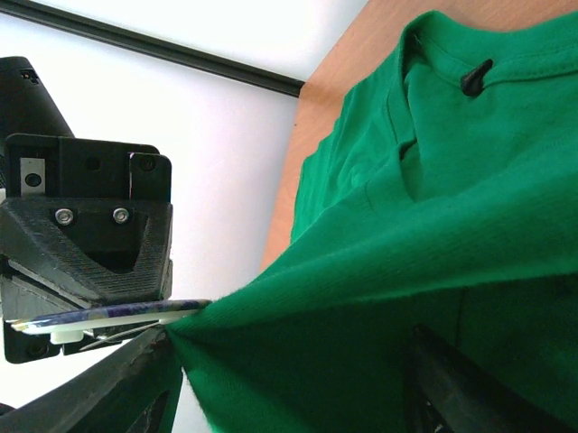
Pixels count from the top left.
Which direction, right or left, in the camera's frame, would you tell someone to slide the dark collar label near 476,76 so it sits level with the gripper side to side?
Left
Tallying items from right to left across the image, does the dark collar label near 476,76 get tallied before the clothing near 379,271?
Yes
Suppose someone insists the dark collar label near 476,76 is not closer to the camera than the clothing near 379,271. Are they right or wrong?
Right
